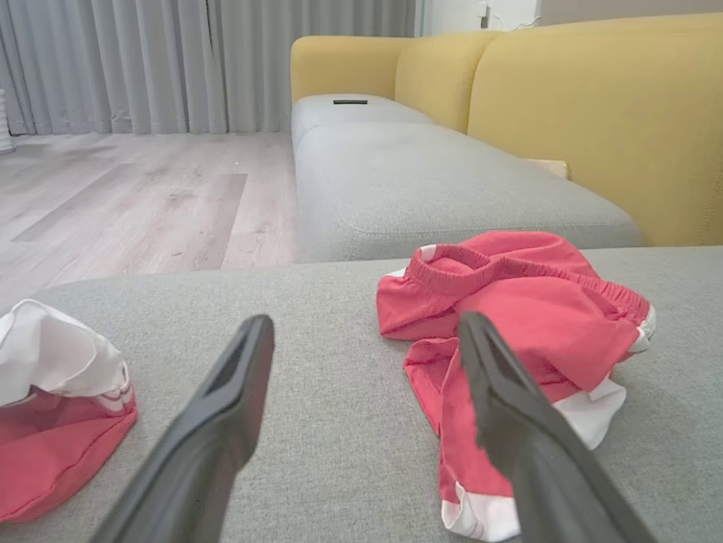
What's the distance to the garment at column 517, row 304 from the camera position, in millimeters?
~295 millimeters
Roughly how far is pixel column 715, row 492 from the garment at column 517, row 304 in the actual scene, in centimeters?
~14.8 centimeters
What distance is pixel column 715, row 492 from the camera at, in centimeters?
~24.6 centimeters
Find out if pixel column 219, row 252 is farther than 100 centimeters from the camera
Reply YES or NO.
YES
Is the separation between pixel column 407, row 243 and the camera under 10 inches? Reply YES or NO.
NO
